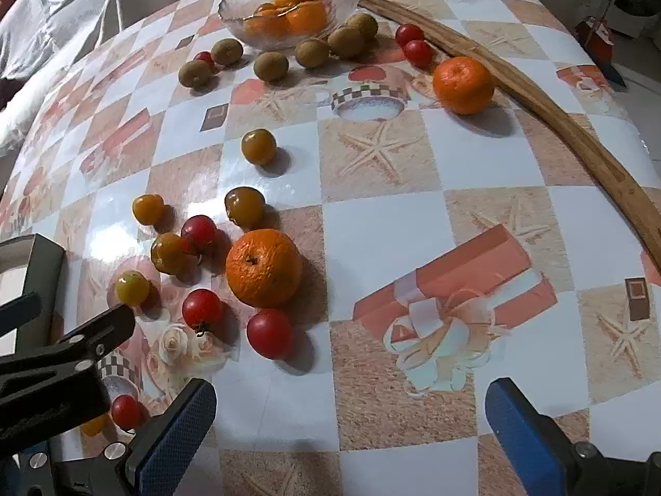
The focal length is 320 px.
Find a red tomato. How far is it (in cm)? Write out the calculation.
Pixel: (268, 328)
Opposite edges: (269, 309), (269, 358)
Size in the image = 358 - 309 = 49 px
Real size ≈ 2.2 cm
Depth = focal length × real size / size in the image = 320 × 2.2 / 49 = 14.4 cm
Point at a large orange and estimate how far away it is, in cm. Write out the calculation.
Pixel: (262, 262)
Opposite edges: (263, 229), (263, 307)
Size in the image = 307 - 229 = 78 px
Real size ≈ 3.5 cm
Depth = focal length × real size / size in the image = 320 × 3.5 / 78 = 14.4 cm
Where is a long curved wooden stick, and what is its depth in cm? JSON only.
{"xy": [613, 182], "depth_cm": 13.9}
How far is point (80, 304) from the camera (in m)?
0.179
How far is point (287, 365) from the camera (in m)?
0.152
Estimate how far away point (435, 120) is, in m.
0.175
